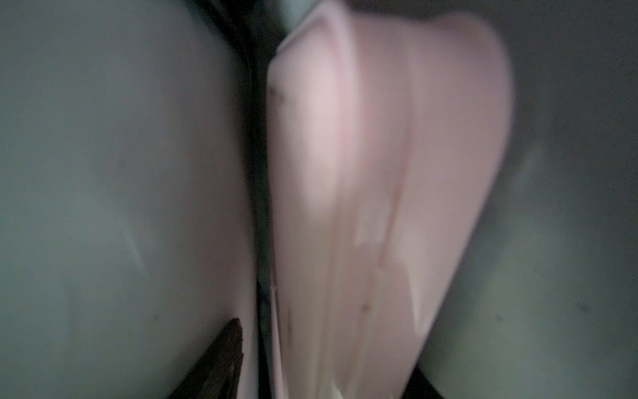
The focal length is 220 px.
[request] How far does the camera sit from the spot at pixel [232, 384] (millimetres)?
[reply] 82
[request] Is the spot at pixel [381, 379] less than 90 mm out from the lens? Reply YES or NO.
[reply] YES
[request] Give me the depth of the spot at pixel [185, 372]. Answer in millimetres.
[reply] 76
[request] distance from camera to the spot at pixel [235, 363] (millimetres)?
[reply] 85
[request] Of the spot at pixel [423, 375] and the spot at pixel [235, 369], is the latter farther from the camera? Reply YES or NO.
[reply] YES
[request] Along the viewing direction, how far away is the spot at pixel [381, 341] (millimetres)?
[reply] 67
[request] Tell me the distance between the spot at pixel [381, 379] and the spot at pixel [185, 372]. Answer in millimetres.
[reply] 65
